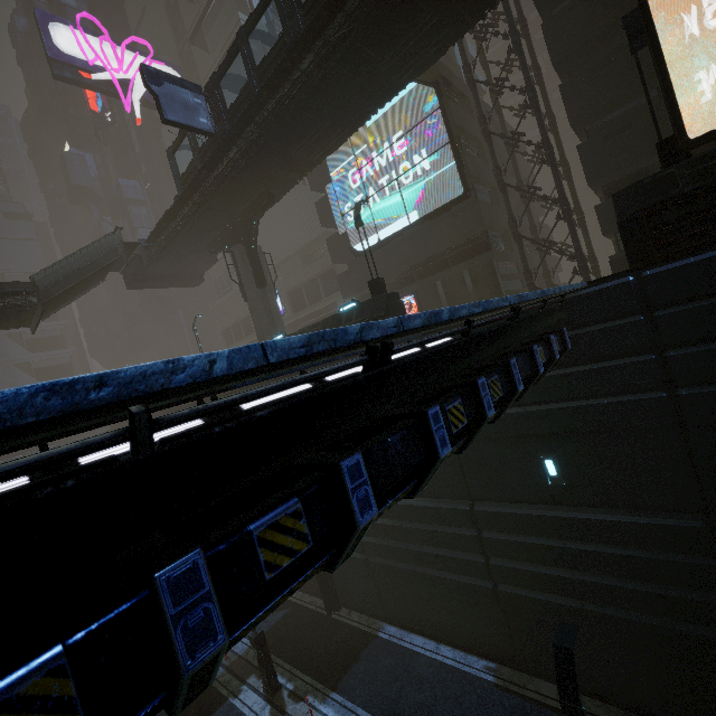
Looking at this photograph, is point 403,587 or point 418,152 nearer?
point 403,587

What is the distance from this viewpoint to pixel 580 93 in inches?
655

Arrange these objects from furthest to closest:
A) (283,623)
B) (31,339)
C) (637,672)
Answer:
(31,339) > (283,623) > (637,672)

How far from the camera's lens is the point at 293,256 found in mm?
37500

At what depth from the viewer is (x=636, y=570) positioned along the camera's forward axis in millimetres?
9398

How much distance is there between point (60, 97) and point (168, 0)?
34.8m

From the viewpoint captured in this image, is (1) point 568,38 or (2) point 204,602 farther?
(1) point 568,38

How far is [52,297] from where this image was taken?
2191cm

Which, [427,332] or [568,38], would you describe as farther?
[568,38]

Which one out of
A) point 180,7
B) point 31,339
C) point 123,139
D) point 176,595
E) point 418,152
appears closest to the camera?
point 176,595

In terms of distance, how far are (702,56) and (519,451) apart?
18.3m

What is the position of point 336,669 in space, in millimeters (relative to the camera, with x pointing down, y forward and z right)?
(12688, 14578, -888)

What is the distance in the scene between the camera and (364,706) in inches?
500

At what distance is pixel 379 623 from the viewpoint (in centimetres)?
1634

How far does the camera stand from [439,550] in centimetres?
1356

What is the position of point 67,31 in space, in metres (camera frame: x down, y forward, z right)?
(-32.34, 35.50, -28.79)

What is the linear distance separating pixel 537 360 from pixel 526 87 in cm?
1896

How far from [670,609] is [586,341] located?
7.09 metres

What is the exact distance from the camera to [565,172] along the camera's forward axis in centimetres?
2145

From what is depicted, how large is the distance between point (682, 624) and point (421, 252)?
20.2 meters

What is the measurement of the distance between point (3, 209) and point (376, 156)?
3613 inches

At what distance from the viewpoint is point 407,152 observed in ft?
73.2

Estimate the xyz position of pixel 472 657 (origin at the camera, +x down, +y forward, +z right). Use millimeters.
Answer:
(11161, 13352, 4277)
